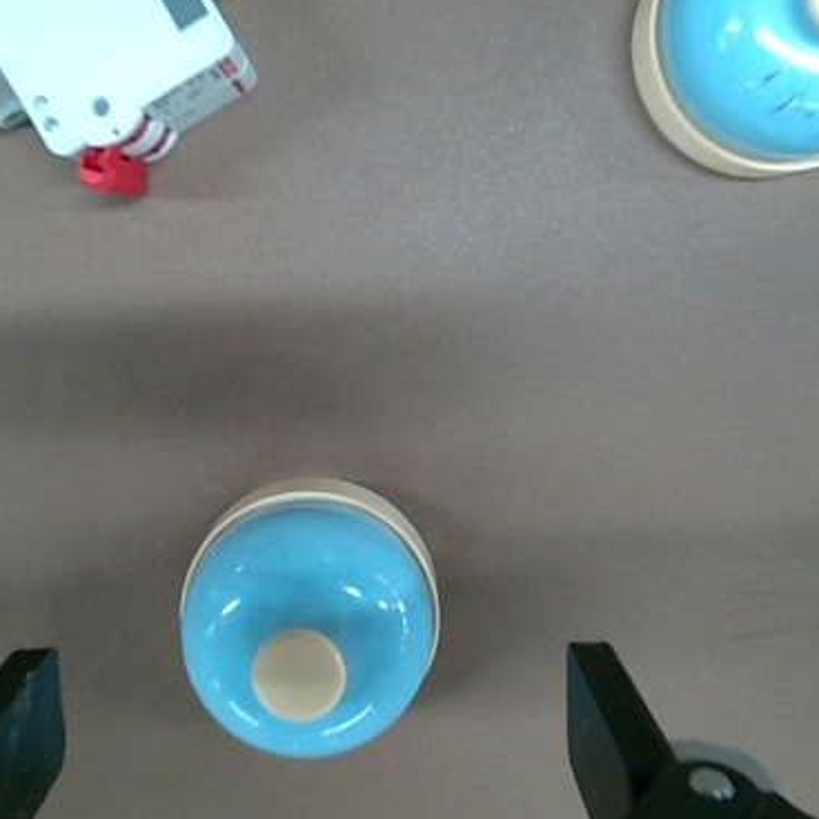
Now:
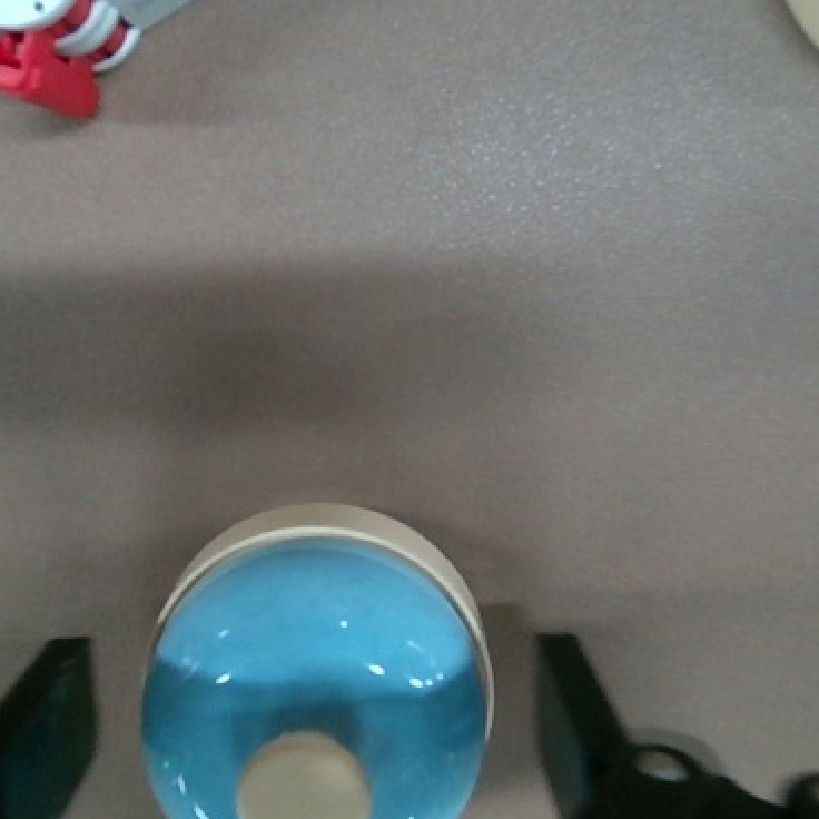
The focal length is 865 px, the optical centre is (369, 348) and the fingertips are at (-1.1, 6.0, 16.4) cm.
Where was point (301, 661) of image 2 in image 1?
[297, 585]
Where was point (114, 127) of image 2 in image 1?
[159, 202]
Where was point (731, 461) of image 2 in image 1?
[616, 443]
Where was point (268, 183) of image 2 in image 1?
[271, 242]
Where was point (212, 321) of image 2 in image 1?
[230, 343]
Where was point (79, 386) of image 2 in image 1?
[132, 391]
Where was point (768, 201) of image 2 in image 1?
[637, 251]
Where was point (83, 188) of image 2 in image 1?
[136, 246]
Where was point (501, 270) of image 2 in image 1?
[442, 304]
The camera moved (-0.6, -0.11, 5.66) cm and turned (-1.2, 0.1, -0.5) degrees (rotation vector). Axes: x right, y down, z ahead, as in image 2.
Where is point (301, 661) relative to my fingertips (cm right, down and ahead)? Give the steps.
Same point in image 1: (297, 585)
Lens distortion: small
Without the rotation = (297, 585) rotated by (1.2, -0.1, 0.5) degrees = (294, 565)
Parallax in y = 565 - 661 = -96 px
Pixels from centre = 565 - 348 = 217 px
Depth = (focal length × move down - pixels from centre × move ahead) / parallax = (865 × (-0.11) - 217 × 5.66) / (-96) = (-95.15 - 1228.22) / (-96) = -1323.37 / (-96) = 13.8 cm
Right of the camera = (x - centre x) × depth / focal length = (301 - 369) × 13.8 / 865 = -1.1 cm
Down from the camera = (y - centre y) × depth / focal length = (661 - 348) × 13.8 / 865 = 5.0 cm
From the fingertips = (right, down, depth) - fingertips = (-1.1, 5.0, 13.8) - (-1.1, 6.0, 16.4) = (0.0, -1.0, -2.6) cm
Between the fingers? maybe
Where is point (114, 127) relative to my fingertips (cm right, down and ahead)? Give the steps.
Same point in image 1: (159, 202)
Lens distortion: small
Without the rotation = (159, 202) rotated by (1.2, -0.1, 0.5) degrees = (158, 181)
Parallax in y = 181 - 127 = 54 px
Pixels from centre = 181 - 348 = -167 px
Depth = (focal length × move down - pixels from centre × move ahead) / parallax = (865 × (-0.11) - (-167) × 5.66) / 54 = (-95.15 - (-945.22)) / 54 = 850.07 / 54 = 15.7 cm
Right of the camera = (x - centre x) × depth / focal length = (114 - 369) × 15.7 / 865 = -4.6 cm
Down from the camera = (y - centre y) × depth / focal length = (127 - 348) × 15.7 / 865 = -4.0 cm
From the fingertips = (right, down, depth) - fingertips = (-4.6, -4.0, 15.7) - (-1.1, 6.0, 16.4) = (-3.5, -10.0, -0.7) cm
Between the fingers? no
